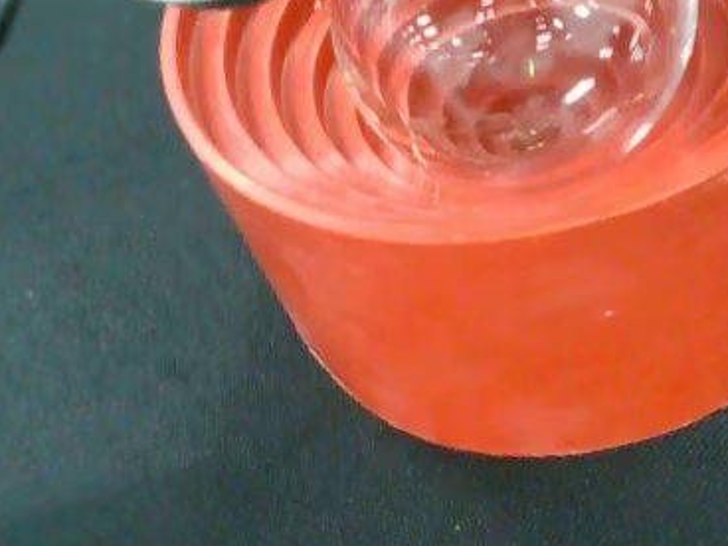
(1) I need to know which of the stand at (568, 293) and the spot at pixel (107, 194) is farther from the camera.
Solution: the spot at pixel (107, 194)
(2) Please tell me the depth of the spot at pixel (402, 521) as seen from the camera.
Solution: 168 millimetres
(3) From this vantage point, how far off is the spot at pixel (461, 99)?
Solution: 157 millimetres
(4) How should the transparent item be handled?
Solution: Grip it gently and lift it slowly, since it looks like it could be fragile and slippery.
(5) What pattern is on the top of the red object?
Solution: It has concentric circular ridges.
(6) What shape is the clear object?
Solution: It is rounded, with curved see-through sides.
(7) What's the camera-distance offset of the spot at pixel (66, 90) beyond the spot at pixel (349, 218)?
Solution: 109 millimetres
